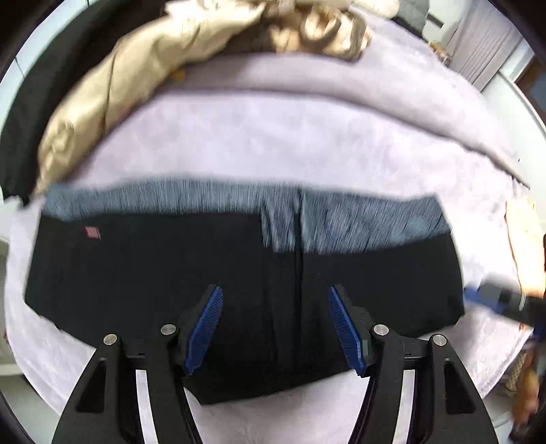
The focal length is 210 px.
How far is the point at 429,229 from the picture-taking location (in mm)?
222

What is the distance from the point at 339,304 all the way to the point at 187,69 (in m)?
0.378

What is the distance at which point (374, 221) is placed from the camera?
216 mm

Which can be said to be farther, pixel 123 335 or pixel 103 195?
pixel 103 195

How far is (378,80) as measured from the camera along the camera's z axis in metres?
0.308

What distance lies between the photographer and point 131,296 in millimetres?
167

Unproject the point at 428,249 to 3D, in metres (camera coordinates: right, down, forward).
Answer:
(0.194, 0.022, 0.212)

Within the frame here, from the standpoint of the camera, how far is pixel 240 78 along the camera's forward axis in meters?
0.251

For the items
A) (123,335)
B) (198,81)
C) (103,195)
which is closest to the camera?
(123,335)

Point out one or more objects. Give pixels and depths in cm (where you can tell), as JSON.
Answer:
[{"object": "black pants", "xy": [153, 280], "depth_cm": 17.5}, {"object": "grey patterned waistband", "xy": [358, 218], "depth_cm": 21.5}, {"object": "black garment", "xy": [51, 75]}, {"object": "crumpled beige garment", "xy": [143, 79], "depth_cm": 19.2}, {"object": "lilac blanket", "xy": [273, 143], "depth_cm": 23.5}]

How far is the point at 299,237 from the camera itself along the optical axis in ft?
0.663

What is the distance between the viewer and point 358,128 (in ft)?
0.857

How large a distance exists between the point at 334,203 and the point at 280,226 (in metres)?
0.066

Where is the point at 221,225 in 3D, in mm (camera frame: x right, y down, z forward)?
(-50, -6, 197)

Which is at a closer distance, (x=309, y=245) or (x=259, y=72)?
(x=309, y=245)

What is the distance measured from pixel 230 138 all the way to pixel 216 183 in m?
0.067

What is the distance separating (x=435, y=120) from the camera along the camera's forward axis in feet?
0.946

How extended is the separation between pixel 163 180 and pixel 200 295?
132mm
